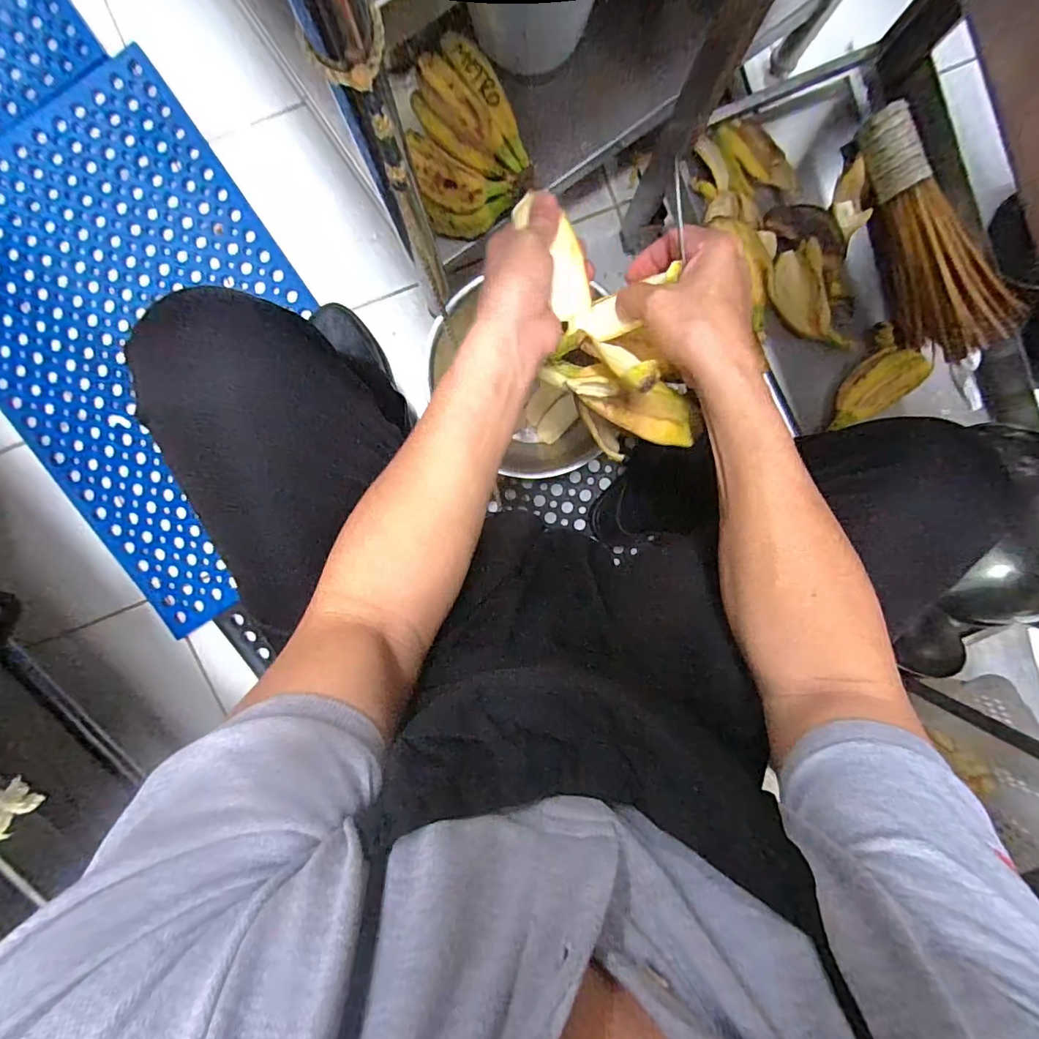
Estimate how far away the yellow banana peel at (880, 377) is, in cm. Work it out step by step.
Edge pixels: (901, 343), (829, 429)
Real size: about 13.5 cm
Size in the image = sqrt((901 - 829)^2 + (429 - 343)^2) = 112 px
Focal length: about 490 px
Depth = focal length * real size / size in the image = 490 * 13.5 / 112 = 59.1 cm
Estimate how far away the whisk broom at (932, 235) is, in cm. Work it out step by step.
Edge pixels: (867, 117), (998, 343)
Real size: about 29.9 cm
Size in the image = sqrt((998 - 867)^2 + (343 - 117)^2) = 261 px
Depth = focal length * real size / size in the image = 490 * 29.9 / 261 = 56.1 cm
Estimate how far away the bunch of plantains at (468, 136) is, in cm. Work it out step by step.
Edge pixels: (425, 52), (488, 232)
Real size: about 21.5 cm
Size in the image = sqrt((488 - 425)^2 + (232 - 52)^2) = 191 px
Depth = focal length * real size / size in the image = 490 * 21.5 / 191 = 55.2 cm
